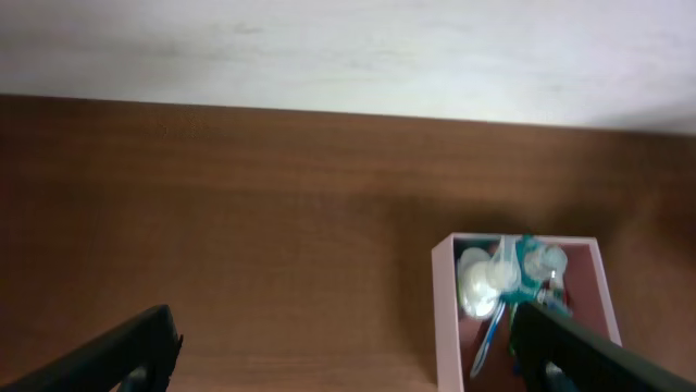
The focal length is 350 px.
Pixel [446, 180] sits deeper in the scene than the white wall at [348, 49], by 9.7 centimetres.
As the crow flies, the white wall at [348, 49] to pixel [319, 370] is 43.6 centimetres.
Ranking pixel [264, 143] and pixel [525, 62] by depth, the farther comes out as pixel [264, 143].
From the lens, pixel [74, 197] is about 54.4 centimetres away.
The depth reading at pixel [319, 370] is 46.9 centimetres.
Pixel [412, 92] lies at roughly 56.4 centimetres from the camera.
